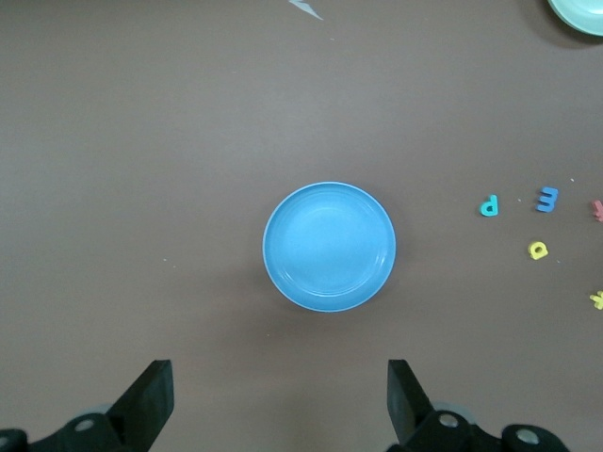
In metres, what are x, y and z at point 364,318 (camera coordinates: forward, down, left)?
(0.585, 0.142, -0.096)

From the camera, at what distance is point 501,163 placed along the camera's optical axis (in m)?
0.552

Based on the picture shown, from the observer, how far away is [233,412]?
60.9cm

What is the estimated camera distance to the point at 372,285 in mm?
555

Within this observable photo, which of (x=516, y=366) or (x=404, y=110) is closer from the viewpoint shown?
(x=404, y=110)

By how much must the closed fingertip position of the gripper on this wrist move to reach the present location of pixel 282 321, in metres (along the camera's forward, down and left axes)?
(0.422, 0.085, 0.025)

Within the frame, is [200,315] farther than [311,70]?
Yes

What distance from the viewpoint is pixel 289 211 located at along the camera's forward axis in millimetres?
550

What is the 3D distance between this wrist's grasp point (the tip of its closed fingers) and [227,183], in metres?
0.427

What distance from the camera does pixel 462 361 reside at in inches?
23.41

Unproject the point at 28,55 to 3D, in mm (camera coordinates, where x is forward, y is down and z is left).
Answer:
(530, -256, 403)

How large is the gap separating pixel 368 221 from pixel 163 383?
1.470 ft

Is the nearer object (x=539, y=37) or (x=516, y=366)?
(x=539, y=37)

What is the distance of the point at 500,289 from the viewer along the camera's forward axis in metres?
0.579

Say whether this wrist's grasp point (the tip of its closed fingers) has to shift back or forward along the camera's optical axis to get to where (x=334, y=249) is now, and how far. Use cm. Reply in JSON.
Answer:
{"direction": "forward", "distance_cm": 39.9}

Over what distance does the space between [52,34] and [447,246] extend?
666 mm

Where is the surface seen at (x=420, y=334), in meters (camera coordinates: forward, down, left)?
(0.589, 0.169, -0.188)

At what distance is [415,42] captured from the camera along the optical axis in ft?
1.728

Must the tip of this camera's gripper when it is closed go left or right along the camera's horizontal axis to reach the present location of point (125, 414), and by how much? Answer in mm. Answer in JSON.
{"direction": "left", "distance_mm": 46}

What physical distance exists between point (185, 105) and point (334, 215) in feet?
0.903

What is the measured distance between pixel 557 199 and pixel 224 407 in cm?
62.9

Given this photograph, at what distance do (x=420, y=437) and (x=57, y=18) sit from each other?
0.678m

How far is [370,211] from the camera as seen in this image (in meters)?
0.548

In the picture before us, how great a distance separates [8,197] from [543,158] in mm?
823

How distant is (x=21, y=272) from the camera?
0.575 meters
